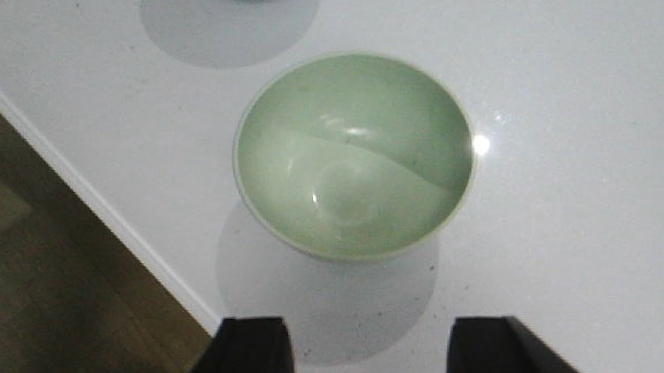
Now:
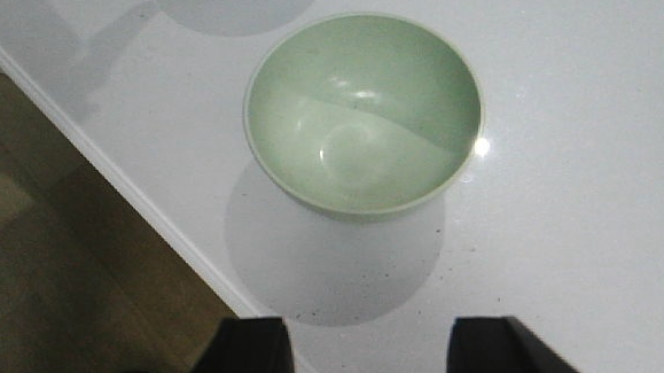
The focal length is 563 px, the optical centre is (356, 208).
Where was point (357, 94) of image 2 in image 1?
[349, 131]
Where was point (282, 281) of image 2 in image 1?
hidden
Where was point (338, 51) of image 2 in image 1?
[330, 88]
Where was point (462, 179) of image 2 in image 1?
[456, 218]
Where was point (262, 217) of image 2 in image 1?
[254, 255]
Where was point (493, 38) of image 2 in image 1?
[486, 67]
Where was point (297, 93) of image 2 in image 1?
[289, 131]
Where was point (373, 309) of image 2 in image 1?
[366, 349]
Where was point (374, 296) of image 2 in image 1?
[367, 336]
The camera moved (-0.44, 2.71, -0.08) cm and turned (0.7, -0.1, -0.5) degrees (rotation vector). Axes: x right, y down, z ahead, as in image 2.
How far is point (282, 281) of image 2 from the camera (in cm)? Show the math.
Match in image 1: hidden, so can't triangulate
Depth ≈ 33.4 cm
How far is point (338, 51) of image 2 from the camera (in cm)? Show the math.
Match in image 1: (330, 88)
Lens distortion: small
Corrected for the turn = (330, 88) rotated by (-0.7, 0.1, 0.5) degrees = (332, 95)
Disparity in y = 95 − 51 = 44 px
Pixels from centre = 95 − 208 = -113 px
Depth = (focal length × move down − pixels from centre × move ahead) ÷ disparity = (563 × 2.71 − (-113) × (-0.08)) ÷ 44 = (1525.73 − 9.04) ÷ 44 = 1516.69 ÷ 44 = 34.5 cm
